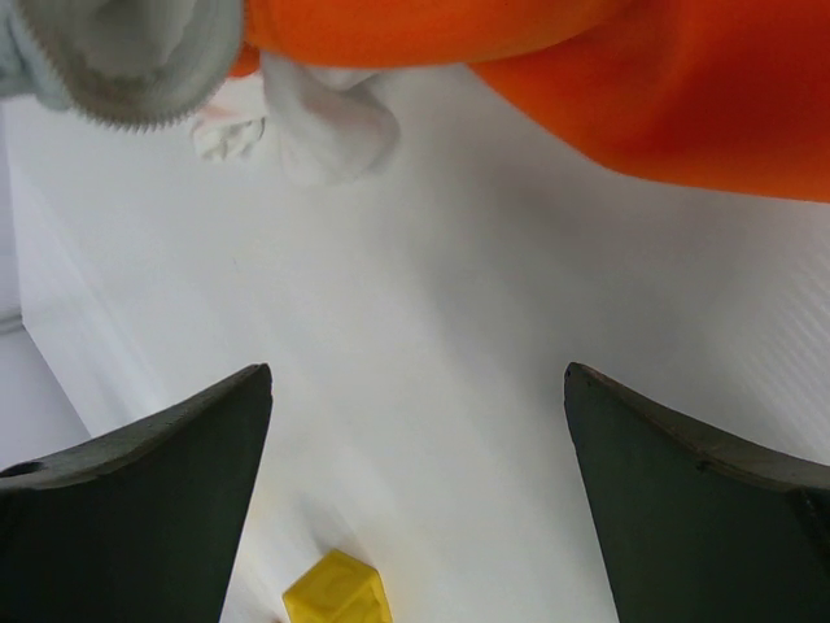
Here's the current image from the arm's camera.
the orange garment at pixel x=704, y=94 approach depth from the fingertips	5.0 cm
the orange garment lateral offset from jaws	Right by 7.7 cm
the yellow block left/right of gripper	Left
